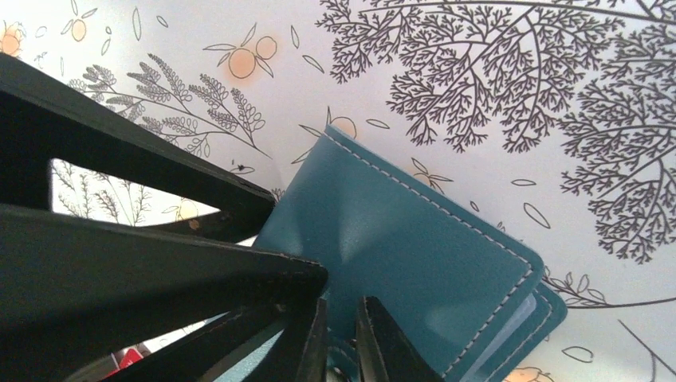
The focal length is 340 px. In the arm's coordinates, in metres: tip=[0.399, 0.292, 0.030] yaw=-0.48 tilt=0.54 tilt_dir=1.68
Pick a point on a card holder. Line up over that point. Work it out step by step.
Card holder: at (406, 250)
Spot straight below the gripper: (346, 315)
Offset right in the picture: about 0.017 m
Offset up in the picture: about 0.019 m
Picture right, in the arm's axes = (cos(yaw), sin(yaw)) = (cos(-0.48), sin(-0.48)) = (0.887, -0.462)
Picture up, in the arm's axes = (-sin(yaw), cos(yaw)) = (0.462, 0.887)
Move = offset right * picture right + offset up * picture up = 0.017 * (0.887, -0.462) + 0.019 * (0.462, 0.887) = (0.024, 0.009) m
Goal = tip + move = (0.399, 0.292) + (0.024, 0.009) = (0.423, 0.301) m
Length of the move = sqrt(0.024^2 + 0.009^2) = 0.026 m
Lined up already (within 0.02 m)? 0.026 >= 0.02, so no
